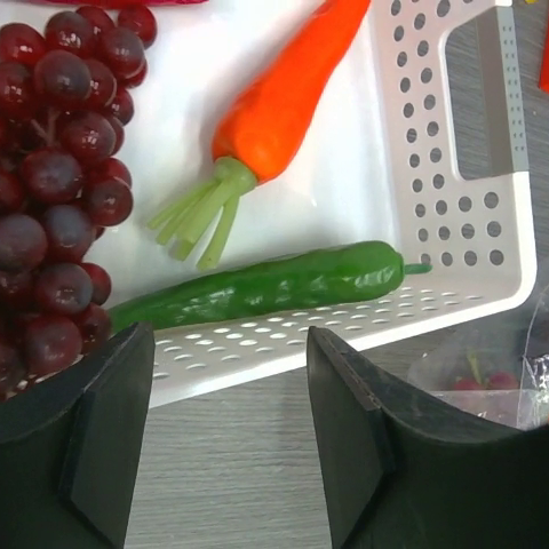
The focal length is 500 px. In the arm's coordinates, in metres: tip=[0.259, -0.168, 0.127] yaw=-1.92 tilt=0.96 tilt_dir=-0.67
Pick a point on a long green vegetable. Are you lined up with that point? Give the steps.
Long green vegetable: pixel (352, 273)
Going straight down, the gripper lands at: (147, 318)
Offset right in the picture ≈ 0.100 m
Offset up in the picture ≈ 0.021 m
Picture right, in the arm's axes = (cos(yaw), sin(yaw)) = (cos(-1.92), sin(-1.92)) = (-0.342, -0.940)
Picture up, in the arm's axes = (-sin(yaw), cos(yaw)) = (0.940, -0.342)
Move = offset right * picture right + offset up * picture up = 0.100 * (-0.342, -0.940) + 0.021 * (0.940, -0.342) = (-0.014, -0.101) m
Goal = tip + move = (0.259, -0.168) + (-0.014, -0.101) = (0.245, -0.269) m
Distance to move = sqrt((-0.014)^2 + (-0.101)^2) = 0.102 m
Lined up (within 0.02 m)? 0.102 >= 0.02, so no
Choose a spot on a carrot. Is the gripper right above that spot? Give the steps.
Carrot: pixel (262, 128)
Going straight down, the gripper lands at: (147, 318)
Offset right in the picture ≈ 0.048 m
Offset up in the picture ≈ 0.090 m
Picture right, in the arm's axes = (cos(yaw), sin(yaw)) = (cos(-1.92), sin(-1.92)) = (-0.342, -0.940)
Picture up, in the arm's axes = (-sin(yaw), cos(yaw)) = (0.940, -0.342)
Move = offset right * picture right + offset up * picture up = 0.048 * (-0.342, -0.940) + 0.090 * (0.940, -0.342) = (0.068, -0.076) m
Goal = tip + move = (0.259, -0.168) + (0.068, -0.076) = (0.327, -0.244) m
Distance to move = sqrt(0.068^2 + (-0.076)^2) = 0.102 m
Lined up (within 0.02 m)? 0.102 >= 0.02, so no
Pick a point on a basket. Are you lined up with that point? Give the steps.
Basket: pixel (380, 143)
Going straight down, the gripper lands at: (147, 318)
Offset right in the picture ≈ 0.149 m
Offset up in the picture ≈ 0.104 m
Picture right, in the arm's axes = (cos(yaw), sin(yaw)) = (cos(-1.92), sin(-1.92)) = (-0.342, -0.940)
Picture up, in the arm's axes = (-sin(yaw), cos(yaw)) = (0.940, -0.342)
Move = offset right * picture right + offset up * picture up = 0.149 * (-0.342, -0.940) + 0.104 * (0.940, -0.342) = (0.047, -0.176) m
Goal = tip + move = (0.259, -0.168) + (0.047, -0.176) = (0.306, -0.344) m
Distance to move = sqrt(0.047^2 + (-0.176)^2) = 0.182 m
Lined up (within 0.02 m)? 0.182 >= 0.02, so no
